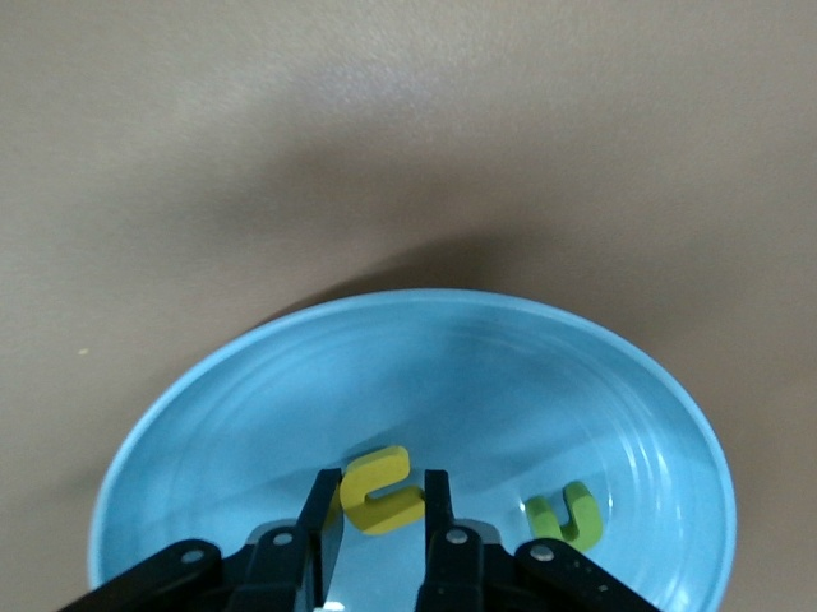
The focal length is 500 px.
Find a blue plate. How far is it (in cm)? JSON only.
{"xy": [503, 392], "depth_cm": 15.4}
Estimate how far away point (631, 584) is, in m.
0.17
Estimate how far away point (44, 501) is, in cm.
16.1
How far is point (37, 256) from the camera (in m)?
0.14
